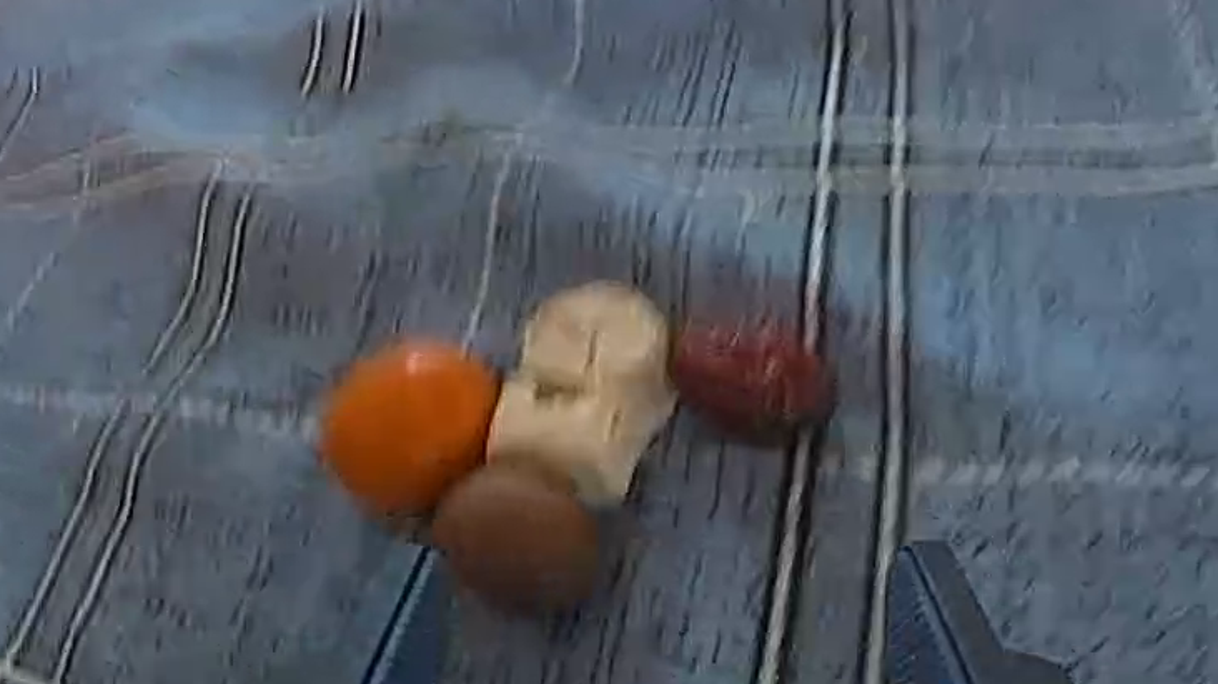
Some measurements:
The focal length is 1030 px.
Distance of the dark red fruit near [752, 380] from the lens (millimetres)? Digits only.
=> 170
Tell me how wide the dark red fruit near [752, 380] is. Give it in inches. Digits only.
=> 1.1
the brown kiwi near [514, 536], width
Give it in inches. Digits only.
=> 1.1
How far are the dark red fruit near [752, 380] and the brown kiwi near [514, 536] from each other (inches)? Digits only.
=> 1.9
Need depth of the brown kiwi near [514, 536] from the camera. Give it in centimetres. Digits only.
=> 15.2
